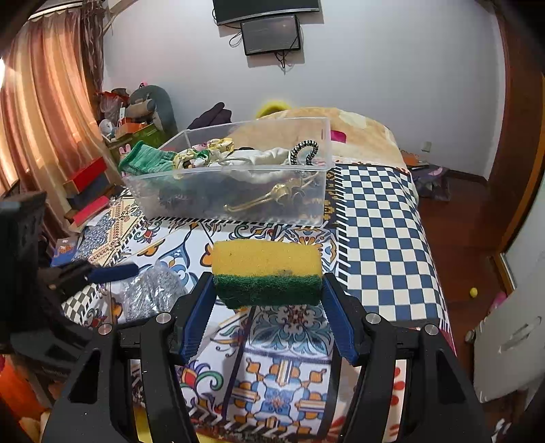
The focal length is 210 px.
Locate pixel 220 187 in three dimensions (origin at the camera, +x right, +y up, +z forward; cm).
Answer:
(-4.6, 3.9, 20.8)

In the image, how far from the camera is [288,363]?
0.126 metres

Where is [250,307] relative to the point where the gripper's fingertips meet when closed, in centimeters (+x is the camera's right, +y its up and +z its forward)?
(-1.4, -3.0, 3.3)

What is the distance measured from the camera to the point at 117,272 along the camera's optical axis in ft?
0.523

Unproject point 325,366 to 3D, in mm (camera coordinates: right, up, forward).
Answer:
(42, -98, 120)

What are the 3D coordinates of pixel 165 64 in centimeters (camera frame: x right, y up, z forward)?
(-86.7, 138.7, 124.8)

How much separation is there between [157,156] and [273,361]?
0.893 feet

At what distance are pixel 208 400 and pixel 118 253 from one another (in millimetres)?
230

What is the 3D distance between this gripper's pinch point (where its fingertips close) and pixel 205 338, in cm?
7.4

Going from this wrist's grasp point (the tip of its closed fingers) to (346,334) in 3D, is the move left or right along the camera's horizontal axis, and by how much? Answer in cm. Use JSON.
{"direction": "right", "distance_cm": 3.1}

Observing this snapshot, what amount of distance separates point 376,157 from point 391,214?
49.2 cm

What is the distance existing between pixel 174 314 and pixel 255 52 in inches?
63.20

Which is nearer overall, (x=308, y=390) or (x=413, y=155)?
(x=308, y=390)

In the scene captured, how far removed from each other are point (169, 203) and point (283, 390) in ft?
0.787

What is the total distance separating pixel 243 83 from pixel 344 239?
160.1 centimetres

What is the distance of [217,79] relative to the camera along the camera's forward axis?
1.334 m

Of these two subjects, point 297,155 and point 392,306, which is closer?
point 392,306

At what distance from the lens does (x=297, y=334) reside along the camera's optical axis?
14.2 centimetres

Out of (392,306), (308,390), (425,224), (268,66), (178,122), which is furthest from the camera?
(178,122)

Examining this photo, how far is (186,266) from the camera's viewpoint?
20.6 cm

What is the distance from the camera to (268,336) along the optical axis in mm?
143

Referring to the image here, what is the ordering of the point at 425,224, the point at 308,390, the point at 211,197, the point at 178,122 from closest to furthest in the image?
the point at 308,390
the point at 211,197
the point at 425,224
the point at 178,122

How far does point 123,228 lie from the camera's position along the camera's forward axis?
0.282 meters

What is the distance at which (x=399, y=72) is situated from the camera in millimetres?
979

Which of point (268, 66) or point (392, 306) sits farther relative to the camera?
point (268, 66)

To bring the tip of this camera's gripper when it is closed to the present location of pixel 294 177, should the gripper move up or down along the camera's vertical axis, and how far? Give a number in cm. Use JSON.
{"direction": "up", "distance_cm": 7.8}

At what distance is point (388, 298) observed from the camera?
0.484ft
